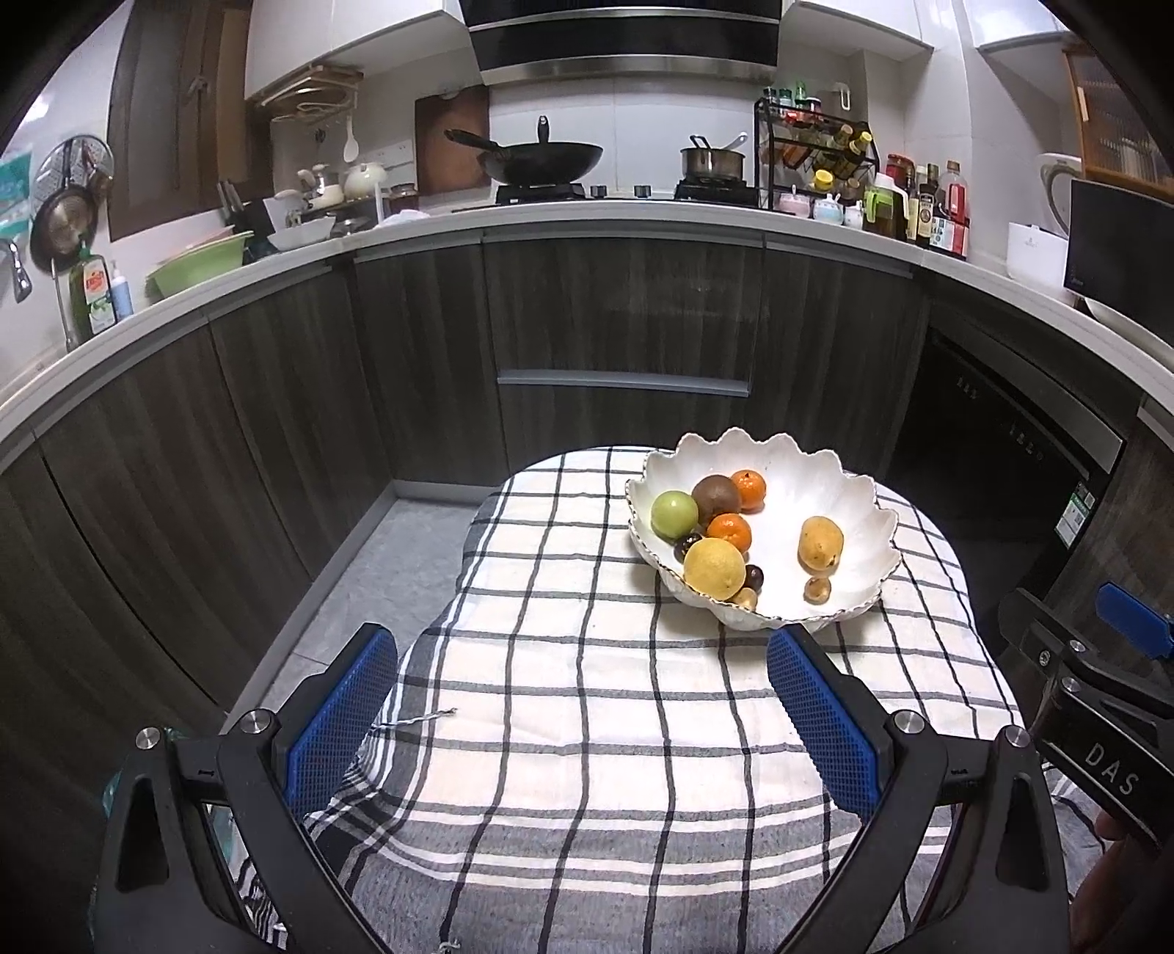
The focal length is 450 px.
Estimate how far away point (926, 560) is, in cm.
42.1
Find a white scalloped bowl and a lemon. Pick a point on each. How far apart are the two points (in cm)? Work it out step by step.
White scalloped bowl: pixel (805, 485), depth ≈ 49.5 cm
Lemon: pixel (715, 568), depth ≈ 36.8 cm
Difference in the image plane ≈ 17.1 cm
Depth difference = 49.5 - 36.8 = 12.7 cm
Total distance = √(difference in the image plane² + depth difference²) = √(17.1² + 12.7²) = 21.3 cm
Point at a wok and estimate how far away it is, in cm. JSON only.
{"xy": [532, 164], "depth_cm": 86.3}
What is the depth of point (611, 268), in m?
0.85
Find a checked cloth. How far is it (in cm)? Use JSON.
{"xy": [621, 787], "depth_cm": 26.9}
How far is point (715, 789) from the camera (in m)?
0.26
